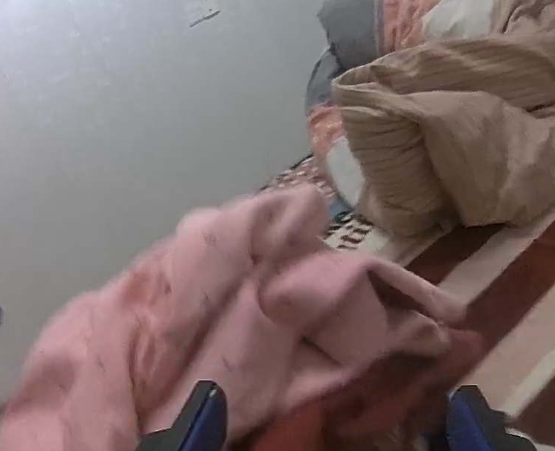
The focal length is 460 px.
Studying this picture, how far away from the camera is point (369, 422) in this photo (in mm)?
201

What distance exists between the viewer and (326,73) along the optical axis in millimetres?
1065

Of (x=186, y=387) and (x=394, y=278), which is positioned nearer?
(x=186, y=387)

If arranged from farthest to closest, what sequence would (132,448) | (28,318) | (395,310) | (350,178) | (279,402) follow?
(28,318) > (350,178) > (395,310) > (279,402) > (132,448)

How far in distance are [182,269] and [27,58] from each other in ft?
6.598

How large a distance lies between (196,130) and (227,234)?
2028 mm

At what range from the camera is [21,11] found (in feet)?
5.435

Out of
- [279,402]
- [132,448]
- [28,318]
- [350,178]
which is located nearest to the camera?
[132,448]

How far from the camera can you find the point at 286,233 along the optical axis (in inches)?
8.61

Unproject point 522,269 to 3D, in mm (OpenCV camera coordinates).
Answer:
(311, 51, 523)

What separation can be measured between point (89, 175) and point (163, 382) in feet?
6.475

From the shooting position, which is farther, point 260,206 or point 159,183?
point 159,183

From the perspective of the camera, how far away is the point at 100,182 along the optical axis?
6.553ft

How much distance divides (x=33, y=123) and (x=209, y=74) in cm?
85.8

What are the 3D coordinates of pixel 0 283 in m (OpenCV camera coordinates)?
(-1.306, 0.231, 1.852)

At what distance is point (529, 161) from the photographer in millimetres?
550

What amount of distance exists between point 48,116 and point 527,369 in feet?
6.612

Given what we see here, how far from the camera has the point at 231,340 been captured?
19.4cm

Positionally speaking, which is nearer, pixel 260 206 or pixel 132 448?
pixel 132 448

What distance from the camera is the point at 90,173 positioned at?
6.454 ft

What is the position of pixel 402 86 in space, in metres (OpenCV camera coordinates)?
(0.155, -0.180, 0.553)

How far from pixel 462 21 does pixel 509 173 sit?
0.467 meters

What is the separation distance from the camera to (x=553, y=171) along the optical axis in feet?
1.868
